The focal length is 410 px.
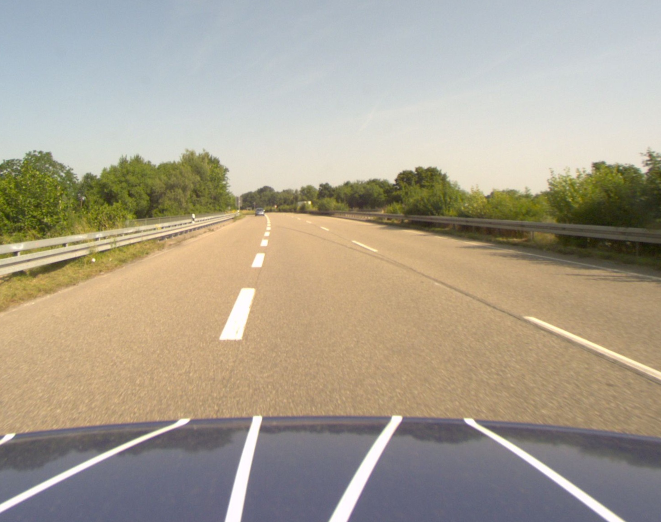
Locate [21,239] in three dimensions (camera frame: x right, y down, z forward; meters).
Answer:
(-9.74, -0.59, 11.48)

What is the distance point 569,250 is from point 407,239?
664 centimetres

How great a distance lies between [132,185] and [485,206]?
51.8 metres

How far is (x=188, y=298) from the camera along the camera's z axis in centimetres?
756

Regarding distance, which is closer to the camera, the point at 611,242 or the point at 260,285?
the point at 260,285

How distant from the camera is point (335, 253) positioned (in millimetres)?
14582

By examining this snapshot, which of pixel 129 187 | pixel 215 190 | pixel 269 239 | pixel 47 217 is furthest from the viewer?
pixel 215 190

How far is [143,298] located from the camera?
24.7 feet

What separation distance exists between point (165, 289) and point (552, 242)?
1221 cm

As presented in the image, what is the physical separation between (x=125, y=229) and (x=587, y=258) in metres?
15.3

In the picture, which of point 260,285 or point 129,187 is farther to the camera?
point 129,187

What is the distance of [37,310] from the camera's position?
6654 mm

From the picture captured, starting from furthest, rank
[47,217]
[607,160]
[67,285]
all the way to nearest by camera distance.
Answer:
1. [607,160]
2. [47,217]
3. [67,285]

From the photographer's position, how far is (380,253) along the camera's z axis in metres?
14.1

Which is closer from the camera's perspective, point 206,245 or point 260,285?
point 260,285

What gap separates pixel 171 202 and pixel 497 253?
45001 millimetres

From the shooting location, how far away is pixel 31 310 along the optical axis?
658 centimetres

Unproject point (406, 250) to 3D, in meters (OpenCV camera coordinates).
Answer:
(2.38, -0.41, 14.82)

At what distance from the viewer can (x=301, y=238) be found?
20.7 m

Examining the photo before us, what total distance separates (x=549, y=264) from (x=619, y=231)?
170cm

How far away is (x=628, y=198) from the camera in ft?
37.4

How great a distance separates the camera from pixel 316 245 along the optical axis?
17.2 m

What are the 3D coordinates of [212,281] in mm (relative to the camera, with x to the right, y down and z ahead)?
(-2764, 477, 9202)
